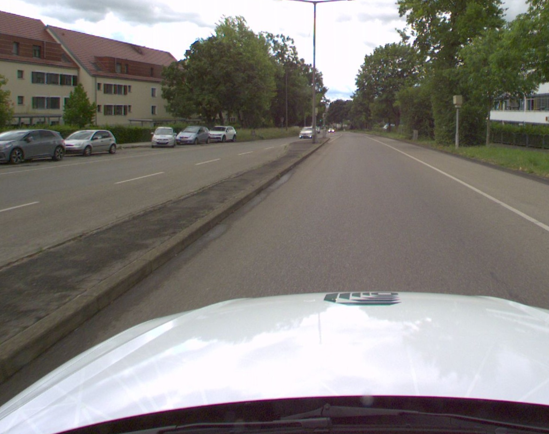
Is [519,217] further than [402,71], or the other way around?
[402,71]

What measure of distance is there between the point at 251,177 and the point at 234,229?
19.1 ft

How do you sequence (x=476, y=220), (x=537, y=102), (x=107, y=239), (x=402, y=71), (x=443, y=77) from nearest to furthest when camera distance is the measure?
(x=107, y=239)
(x=476, y=220)
(x=443, y=77)
(x=537, y=102)
(x=402, y=71)

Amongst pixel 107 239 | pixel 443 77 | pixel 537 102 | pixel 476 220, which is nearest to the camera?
pixel 107 239

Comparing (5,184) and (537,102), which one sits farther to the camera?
(537,102)

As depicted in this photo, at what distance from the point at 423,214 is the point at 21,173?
50.5 feet

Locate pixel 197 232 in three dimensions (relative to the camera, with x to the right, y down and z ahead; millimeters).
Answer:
(-988, 164, 6657)

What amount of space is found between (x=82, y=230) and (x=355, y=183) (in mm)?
6528

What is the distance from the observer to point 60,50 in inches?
2359

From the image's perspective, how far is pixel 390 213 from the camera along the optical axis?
7885mm

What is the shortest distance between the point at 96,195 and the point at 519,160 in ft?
40.6

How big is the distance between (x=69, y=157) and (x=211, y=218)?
71.9 feet

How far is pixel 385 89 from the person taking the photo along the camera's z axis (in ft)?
199

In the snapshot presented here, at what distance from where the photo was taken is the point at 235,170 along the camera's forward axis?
16.3m

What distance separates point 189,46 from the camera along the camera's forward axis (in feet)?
156

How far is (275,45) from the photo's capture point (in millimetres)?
75919

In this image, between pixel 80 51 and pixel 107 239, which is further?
pixel 80 51

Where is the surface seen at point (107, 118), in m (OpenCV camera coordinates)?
(-21.57, -13.13, 63.43)

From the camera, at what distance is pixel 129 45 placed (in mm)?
74575

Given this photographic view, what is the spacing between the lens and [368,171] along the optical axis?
14.7 m

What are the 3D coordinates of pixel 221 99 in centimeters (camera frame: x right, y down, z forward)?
(-542, -1226, 4852)

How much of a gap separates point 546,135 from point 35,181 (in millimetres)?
25965

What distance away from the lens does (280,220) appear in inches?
301
